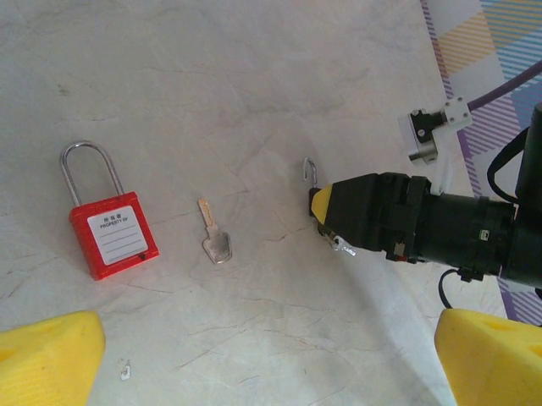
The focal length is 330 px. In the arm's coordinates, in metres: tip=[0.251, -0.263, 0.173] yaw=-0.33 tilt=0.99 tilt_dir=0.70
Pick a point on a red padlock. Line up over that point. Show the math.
Red padlock: at (109, 233)
Spot straight below the gripper: (117, 326)
Error right in the picture ≈ -0.018 m
Error up in the picture ≈ 0.052 m
Picture right, in the arm's axes = (cos(yaw), sin(yaw)) = (cos(-0.33), sin(-0.33)) = (0.946, -0.324)
Picture up, in the arm's axes = (-sin(yaw), cos(yaw)) = (0.324, 0.946)
Move = error right * picture right + error up * picture up = -0.018 * (0.946, -0.324) + 0.052 * (0.324, 0.946) = (0.000, 0.055) m
Goal = tip + move = (0.251, -0.263) + (0.000, 0.055) = (0.251, -0.208) m
Distance to move = sqrt(0.000^2 + 0.055^2) = 0.055 m
Lined up before the move (within 0.02 m)? 0.055 >= 0.02, so no
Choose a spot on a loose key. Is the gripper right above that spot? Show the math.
Loose key: at (216, 240)
Spot straight below the gripper: (117, 326)
Error right in the picture ≈ 0.064 m
Error up in the picture ≈ 0.063 m
Picture right, in the arm's axes = (cos(yaw), sin(yaw)) = (cos(-0.33), sin(-0.33)) = (0.946, -0.324)
Picture up, in the arm's axes = (-sin(yaw), cos(yaw)) = (0.324, 0.946)
Move = error right * picture right + error up * picture up = 0.064 * (0.946, -0.324) + 0.063 * (0.324, 0.946) = (0.081, 0.039) m
Goal = tip + move = (0.251, -0.263) + (0.081, 0.039) = (0.332, -0.224) m
Distance to move = sqrt(0.081^2 + 0.039^2) = 0.090 m
Lined up (within 0.02 m)? 0.090 >= 0.02, so no
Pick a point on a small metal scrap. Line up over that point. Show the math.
Small metal scrap: at (125, 370)
Spot straight below the gripper: (117, 326)
Error right in the picture ≈ 0.008 m
Error up in the picture ≈ -0.026 m
Picture right, in the arm's axes = (cos(yaw), sin(yaw)) = (cos(-0.33), sin(-0.33)) = (0.946, -0.324)
Picture up, in the arm's axes = (-sin(yaw), cos(yaw)) = (0.324, 0.946)
Move = error right * picture right + error up * picture up = 0.008 * (0.946, -0.324) + (-0.026) * (0.324, 0.946) = (-0.001, -0.027) m
Goal = tip + move = (0.251, -0.263) + (-0.001, -0.027) = (0.250, -0.290) m
Distance to move = sqrt((-0.001)^2 + (-0.027)^2) = 0.027 m
Lined up before the move (within 0.02 m)? 0.027 >= 0.02, so no
